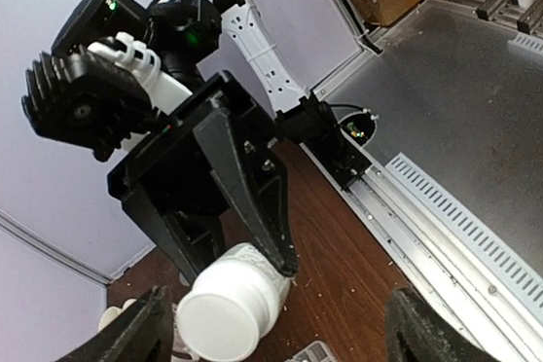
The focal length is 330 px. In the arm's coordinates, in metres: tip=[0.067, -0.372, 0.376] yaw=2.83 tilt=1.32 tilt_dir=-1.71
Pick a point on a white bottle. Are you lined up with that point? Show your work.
White bottle: at (234, 303)
Where the gripper would land, going straight down: below the picture
Offset right in the picture ~ -0.009 m
Offset up in the picture ~ 0.000 m
Picture right, in the arm's axes = (cos(yaw), sin(yaw)) = (cos(2.83), sin(2.83)) = (-0.952, 0.307)
Picture up, in the arm's axes = (-sin(yaw), cos(yaw)) = (-0.307, -0.952)
Move = offset right * picture right + offset up * picture up = -0.009 * (-0.952, 0.307) + 0.000 * (-0.307, -0.952) = (0.009, -0.003) m
Goal = tip + move = (0.067, -0.372) + (0.009, -0.003) = (0.076, -0.375) m
Distance to move = sqrt(0.009**2 + (-0.003)**2) = 0.009 m
Lined up (within 0.02 m)? 0.009 < 0.02, so yes
